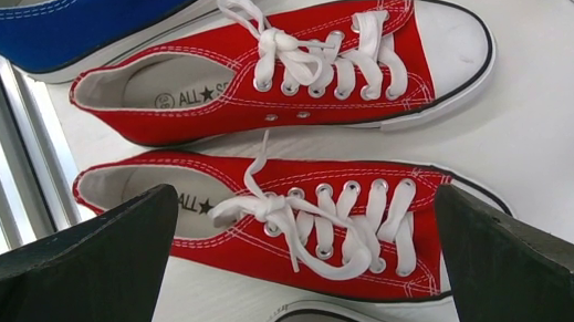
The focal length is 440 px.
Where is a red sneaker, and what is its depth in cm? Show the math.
Position in the image: (389, 61)
Opposite edges: (78, 78), (494, 49)
Span in the image = sqrt((494 - 78)**2 + (78 - 49)**2) = 417 px
Real span ~ 23.9 cm
Distance from the camera = focal length * real span / span in the image = 440 * 23.9 / 417 = 25.2 cm
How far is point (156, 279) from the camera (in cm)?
13.1
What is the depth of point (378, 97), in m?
0.25
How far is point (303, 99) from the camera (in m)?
0.24
